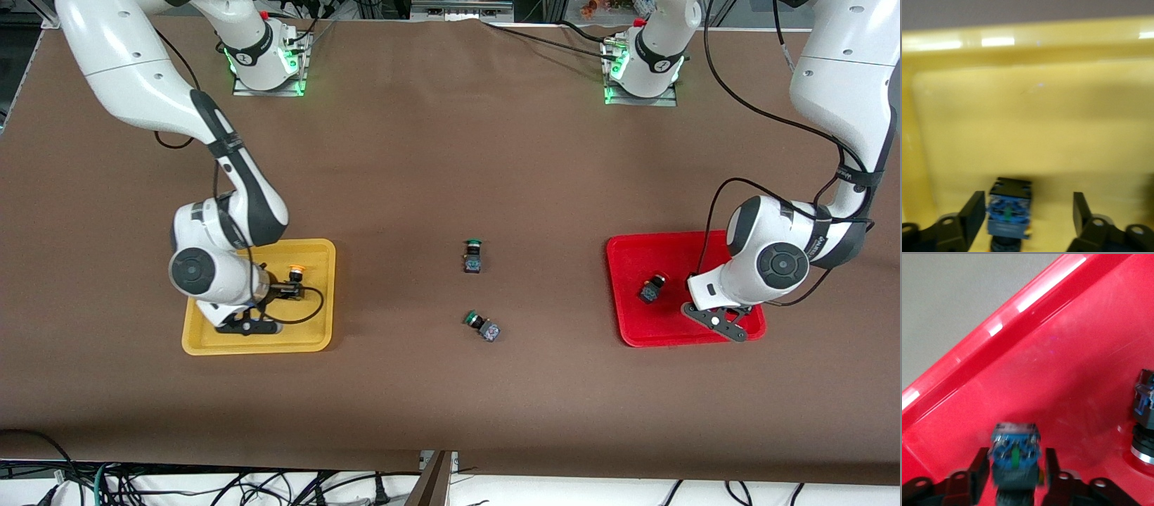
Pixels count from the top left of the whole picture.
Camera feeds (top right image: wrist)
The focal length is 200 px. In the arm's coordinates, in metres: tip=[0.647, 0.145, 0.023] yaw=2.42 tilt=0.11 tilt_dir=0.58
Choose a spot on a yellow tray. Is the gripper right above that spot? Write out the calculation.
Yellow tray: pixel (1059, 131)
Spot straight below the gripper: (1030, 200)
Error right in the image ≈ 0.024 m
Error up in the image ≈ 0.052 m
Image right, in the arm's axes = (cos(yaw), sin(yaw)) = (cos(2.42), sin(2.42)) = (-0.751, 0.661)
Image up, in the arm's axes = (-sin(yaw), cos(yaw)) = (-0.661, -0.751)
Move = error right · image right + error up · image up = 0.024 · (-0.751, 0.661) + 0.052 · (-0.661, -0.751) = (-0.052, -0.023) m
Target = tip + move = (0.647, 0.145) + (-0.052, -0.023) = (0.595, 0.122) m
Distance to move = √((-0.052)² + (-0.023)²) = 0.057 m
Lined up (within 0.02 m)? 0.057 ≥ 0.02, so no
